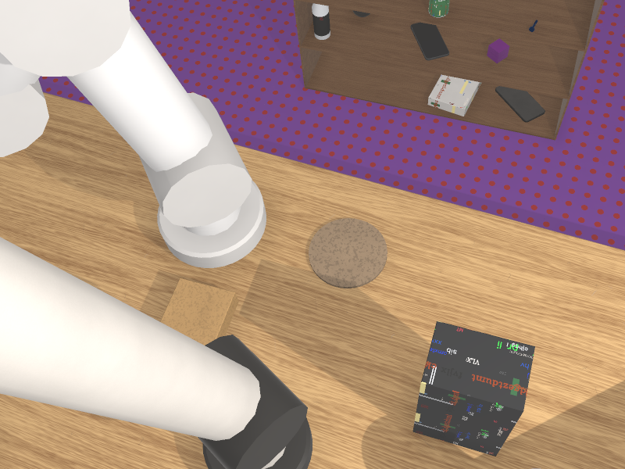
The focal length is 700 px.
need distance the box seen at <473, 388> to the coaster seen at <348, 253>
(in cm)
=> 30
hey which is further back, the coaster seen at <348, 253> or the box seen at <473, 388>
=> coaster
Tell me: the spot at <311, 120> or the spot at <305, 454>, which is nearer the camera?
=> spot at <305, 454>
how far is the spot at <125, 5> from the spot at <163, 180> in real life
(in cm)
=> 24
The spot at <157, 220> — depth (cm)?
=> 92
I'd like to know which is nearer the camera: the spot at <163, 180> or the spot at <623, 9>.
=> spot at <163, 180>
